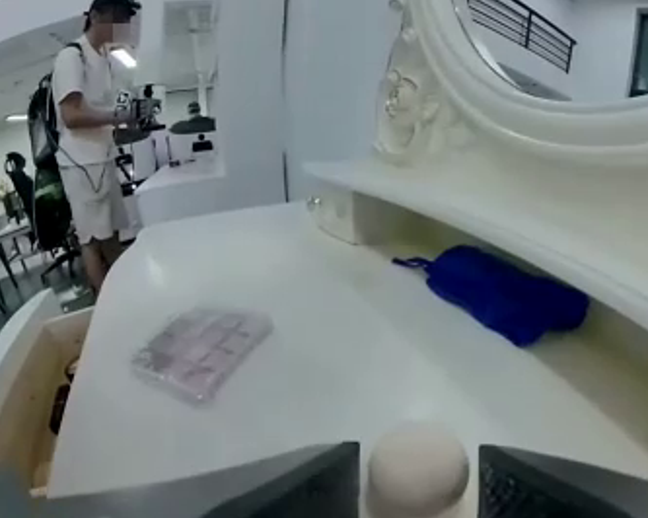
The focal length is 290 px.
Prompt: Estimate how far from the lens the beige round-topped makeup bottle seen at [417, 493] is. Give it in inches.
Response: 3 inches

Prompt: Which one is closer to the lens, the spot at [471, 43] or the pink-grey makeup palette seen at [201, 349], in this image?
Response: the pink-grey makeup palette seen at [201, 349]

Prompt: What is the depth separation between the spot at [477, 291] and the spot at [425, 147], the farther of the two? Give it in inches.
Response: 6 inches

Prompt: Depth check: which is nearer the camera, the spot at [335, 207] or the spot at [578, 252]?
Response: the spot at [578, 252]

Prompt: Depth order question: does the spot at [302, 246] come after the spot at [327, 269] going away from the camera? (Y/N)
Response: Y

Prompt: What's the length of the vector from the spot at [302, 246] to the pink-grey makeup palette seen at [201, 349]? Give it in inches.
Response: 8 inches

